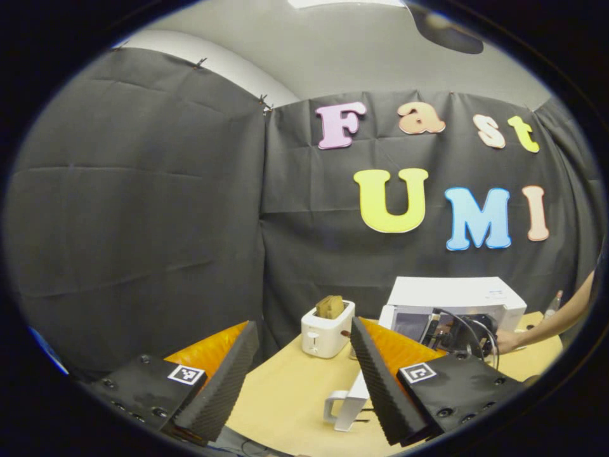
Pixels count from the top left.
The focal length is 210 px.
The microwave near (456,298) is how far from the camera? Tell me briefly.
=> The microwave near (456,298) sits about 0.427 m away.
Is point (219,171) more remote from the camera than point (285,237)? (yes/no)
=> No
